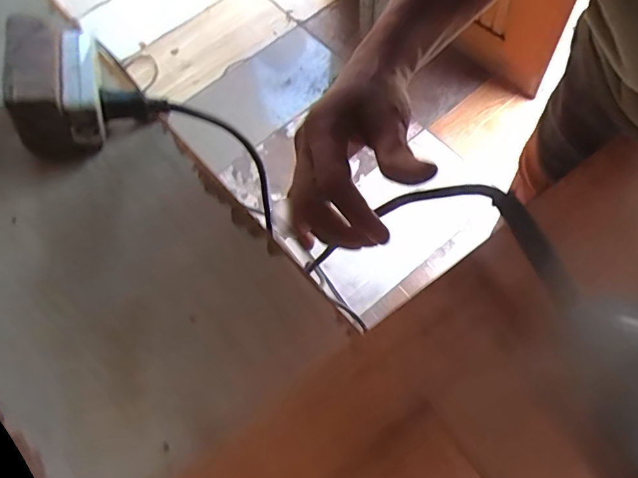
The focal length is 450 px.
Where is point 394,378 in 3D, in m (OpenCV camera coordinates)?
(0.040, 0.074, 0.242)

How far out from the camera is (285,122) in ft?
4.68

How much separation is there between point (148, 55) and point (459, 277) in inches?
60.41

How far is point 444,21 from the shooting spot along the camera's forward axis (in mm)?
354

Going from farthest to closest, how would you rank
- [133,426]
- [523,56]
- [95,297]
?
[523,56]
[95,297]
[133,426]

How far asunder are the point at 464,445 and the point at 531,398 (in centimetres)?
4.2

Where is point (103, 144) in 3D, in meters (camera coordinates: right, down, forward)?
(-0.162, -0.071, 0.343)

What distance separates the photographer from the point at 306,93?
1482 mm

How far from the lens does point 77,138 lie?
32.9cm

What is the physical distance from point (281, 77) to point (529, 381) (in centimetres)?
141.4

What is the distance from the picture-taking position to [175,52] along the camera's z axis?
1.52 metres

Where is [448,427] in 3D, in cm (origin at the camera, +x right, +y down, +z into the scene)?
(6.7, 9.7, 23.5)

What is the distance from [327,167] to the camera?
0.974 feet

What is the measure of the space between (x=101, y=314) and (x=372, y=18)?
1.10 meters

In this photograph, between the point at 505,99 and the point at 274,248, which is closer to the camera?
the point at 274,248

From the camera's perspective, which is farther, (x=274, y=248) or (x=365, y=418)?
(x=274, y=248)

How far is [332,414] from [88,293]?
177 millimetres

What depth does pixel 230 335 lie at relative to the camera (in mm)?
289

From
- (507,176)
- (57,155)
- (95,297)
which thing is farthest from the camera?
(507,176)

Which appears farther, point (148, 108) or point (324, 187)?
point (148, 108)

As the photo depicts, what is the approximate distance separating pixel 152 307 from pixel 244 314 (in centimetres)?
6.0

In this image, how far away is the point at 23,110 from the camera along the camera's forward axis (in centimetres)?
29.4

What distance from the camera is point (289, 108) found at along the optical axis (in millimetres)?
1433
